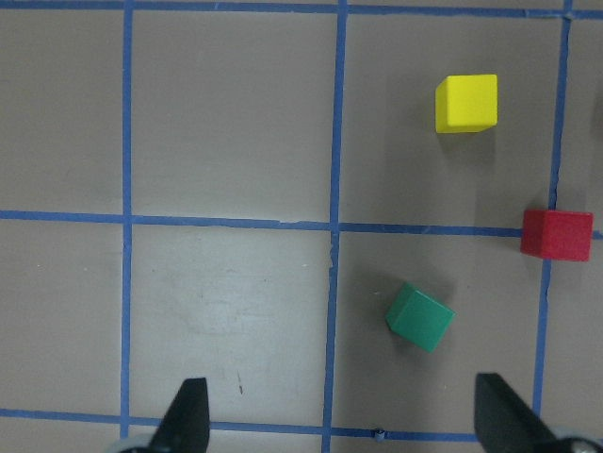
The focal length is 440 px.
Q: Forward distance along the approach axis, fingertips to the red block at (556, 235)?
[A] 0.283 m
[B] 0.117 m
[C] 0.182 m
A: A
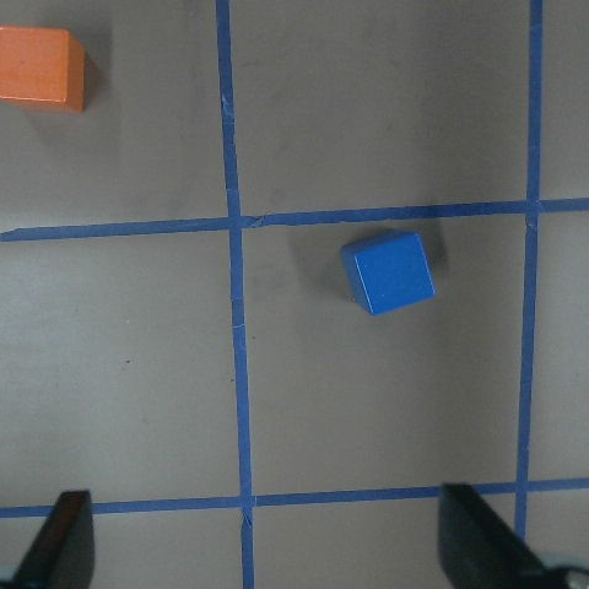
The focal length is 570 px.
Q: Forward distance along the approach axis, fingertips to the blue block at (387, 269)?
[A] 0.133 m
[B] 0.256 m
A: B
